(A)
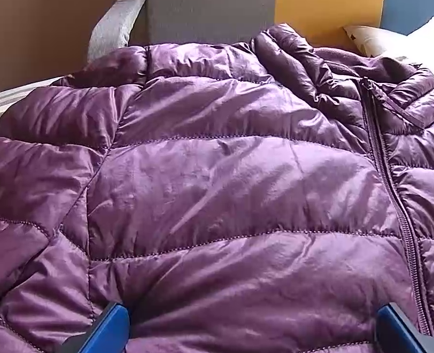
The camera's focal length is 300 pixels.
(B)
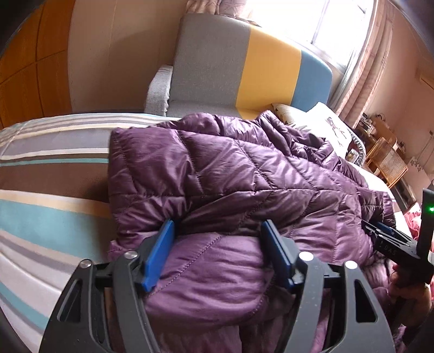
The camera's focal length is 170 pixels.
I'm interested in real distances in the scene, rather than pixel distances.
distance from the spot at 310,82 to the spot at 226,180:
47 inches
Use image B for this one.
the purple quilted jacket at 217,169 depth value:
5 inches
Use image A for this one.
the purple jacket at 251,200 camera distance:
5 inches
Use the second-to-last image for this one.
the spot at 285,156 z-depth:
6 inches
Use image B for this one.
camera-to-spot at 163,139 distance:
5 inches
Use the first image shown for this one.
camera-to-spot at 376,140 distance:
7 inches
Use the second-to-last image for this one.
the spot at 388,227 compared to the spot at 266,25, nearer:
the spot at 388,227
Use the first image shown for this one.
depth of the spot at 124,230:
5 inches
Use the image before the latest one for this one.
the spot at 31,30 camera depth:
40 inches
